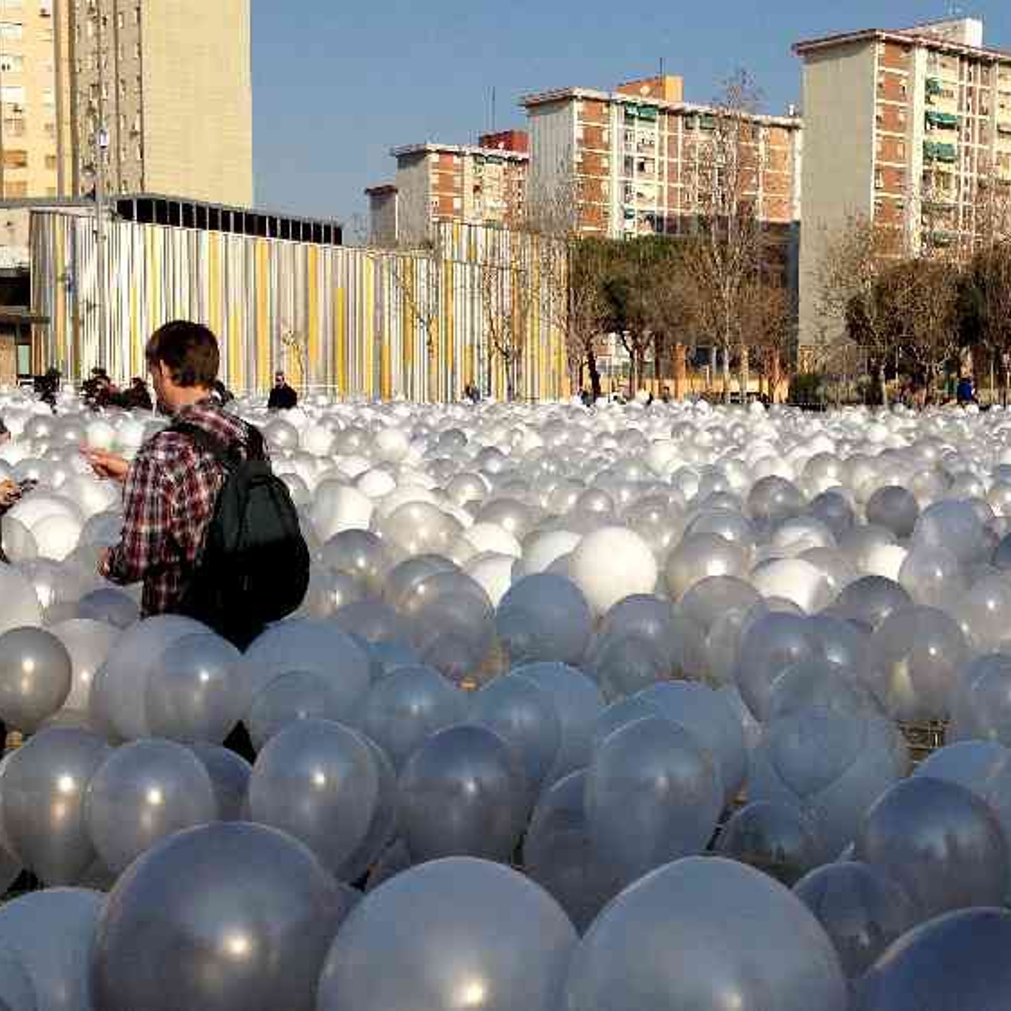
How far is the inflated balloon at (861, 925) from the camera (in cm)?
338.3
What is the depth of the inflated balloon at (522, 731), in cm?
486.7
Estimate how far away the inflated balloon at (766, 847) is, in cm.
416.8
